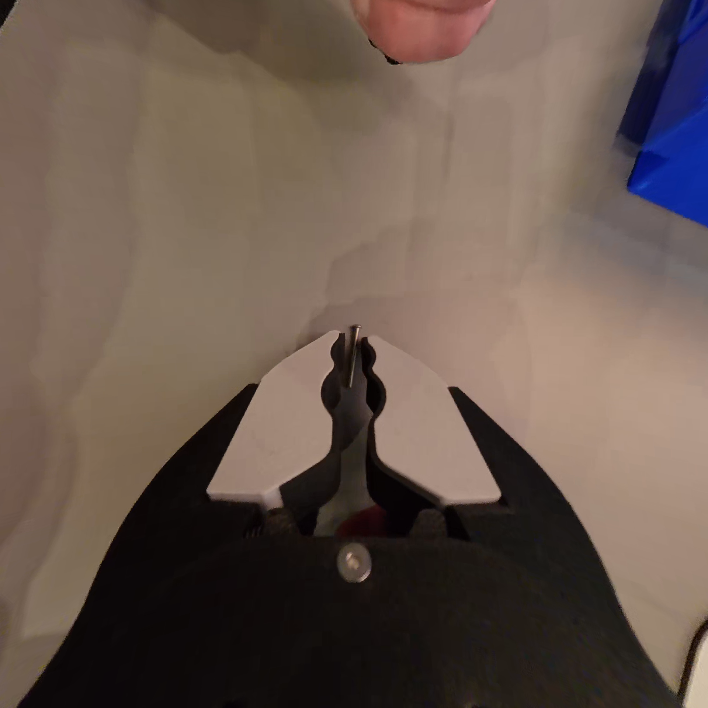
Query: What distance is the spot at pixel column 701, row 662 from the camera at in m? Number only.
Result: 0.144
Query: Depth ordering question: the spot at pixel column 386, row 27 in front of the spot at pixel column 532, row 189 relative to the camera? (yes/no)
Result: yes
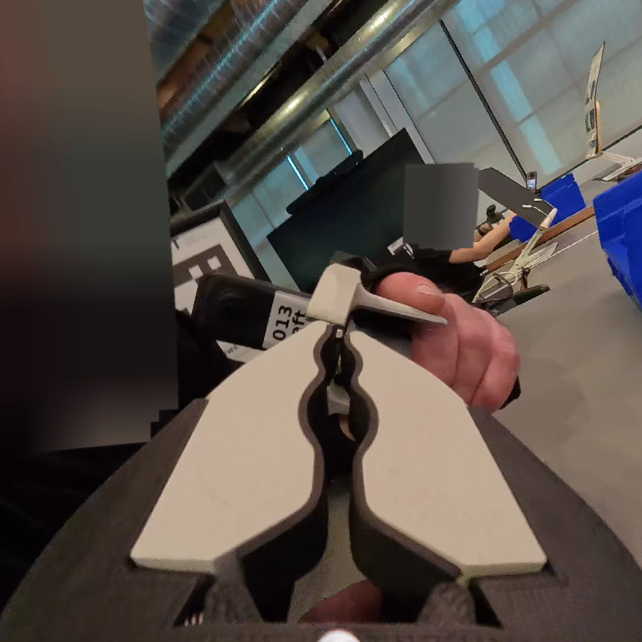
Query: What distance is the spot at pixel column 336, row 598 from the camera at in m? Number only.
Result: 0.231
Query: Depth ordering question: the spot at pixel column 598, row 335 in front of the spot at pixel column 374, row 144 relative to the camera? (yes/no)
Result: yes
